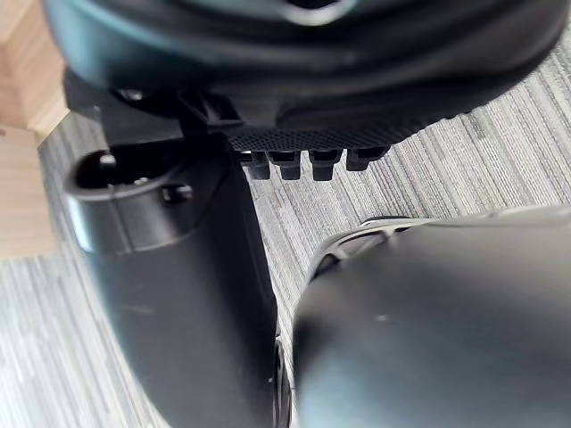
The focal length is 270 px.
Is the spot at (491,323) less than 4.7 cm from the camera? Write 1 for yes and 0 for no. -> 0
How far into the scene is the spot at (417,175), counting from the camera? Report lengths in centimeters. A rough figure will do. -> About 56 cm.
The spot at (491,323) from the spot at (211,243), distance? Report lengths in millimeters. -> About 79 mm.
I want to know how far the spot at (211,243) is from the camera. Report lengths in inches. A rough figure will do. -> About 2 in.
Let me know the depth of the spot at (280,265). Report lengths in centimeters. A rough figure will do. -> About 68 cm.
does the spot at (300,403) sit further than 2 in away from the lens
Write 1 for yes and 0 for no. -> 1
